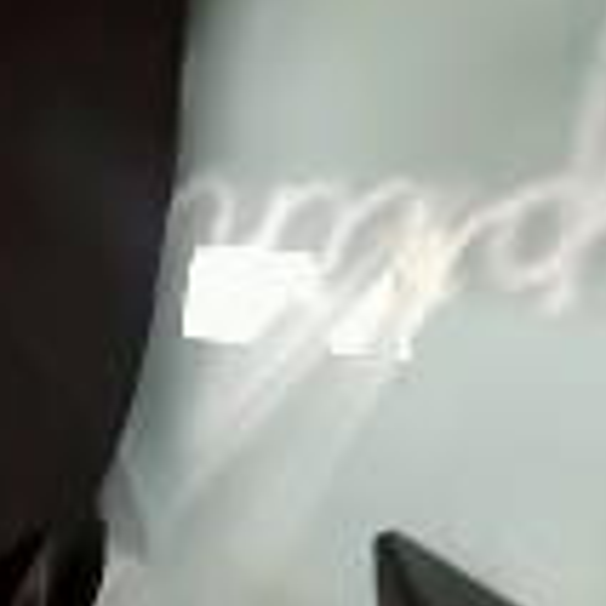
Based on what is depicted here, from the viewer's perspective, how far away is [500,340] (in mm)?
190

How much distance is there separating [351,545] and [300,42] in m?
0.098

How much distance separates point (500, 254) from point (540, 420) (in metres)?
0.029

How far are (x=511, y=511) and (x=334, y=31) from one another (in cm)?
8.3

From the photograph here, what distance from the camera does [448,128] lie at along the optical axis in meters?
0.173

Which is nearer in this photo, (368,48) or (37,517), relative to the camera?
(368,48)

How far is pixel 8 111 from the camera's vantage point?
0.205 meters

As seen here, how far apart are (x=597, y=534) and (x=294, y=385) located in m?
0.053

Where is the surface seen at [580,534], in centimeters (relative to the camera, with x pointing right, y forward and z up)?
(4.3, 20.5, -3.6)

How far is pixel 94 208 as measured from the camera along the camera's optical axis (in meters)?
0.209

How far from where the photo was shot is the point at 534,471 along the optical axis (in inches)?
7.97

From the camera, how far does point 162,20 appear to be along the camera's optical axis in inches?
7.16

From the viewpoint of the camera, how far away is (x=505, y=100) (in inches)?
6.57

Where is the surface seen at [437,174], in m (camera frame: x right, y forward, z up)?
(0.018, 0.178, 0.017)

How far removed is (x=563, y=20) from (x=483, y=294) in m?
0.044

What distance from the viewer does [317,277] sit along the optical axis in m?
0.199

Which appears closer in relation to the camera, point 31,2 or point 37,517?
point 31,2

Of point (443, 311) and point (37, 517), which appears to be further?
point (37, 517)

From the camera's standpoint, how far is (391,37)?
0.169m

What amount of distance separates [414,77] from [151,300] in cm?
7.1

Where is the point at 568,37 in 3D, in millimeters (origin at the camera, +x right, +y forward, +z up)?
(31, 158, 31)
